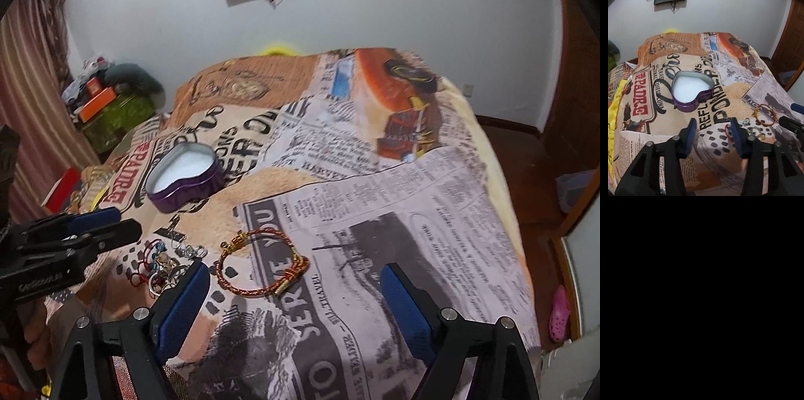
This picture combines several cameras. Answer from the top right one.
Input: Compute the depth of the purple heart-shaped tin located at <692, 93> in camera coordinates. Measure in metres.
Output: 0.197
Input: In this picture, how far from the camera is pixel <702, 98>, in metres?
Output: 0.208
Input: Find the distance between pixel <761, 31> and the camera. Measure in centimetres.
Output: 115.1
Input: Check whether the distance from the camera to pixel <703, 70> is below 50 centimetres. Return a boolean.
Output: true
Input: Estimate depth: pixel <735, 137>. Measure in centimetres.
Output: 9.0
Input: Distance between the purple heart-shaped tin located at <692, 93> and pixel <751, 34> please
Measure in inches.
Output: 67.0
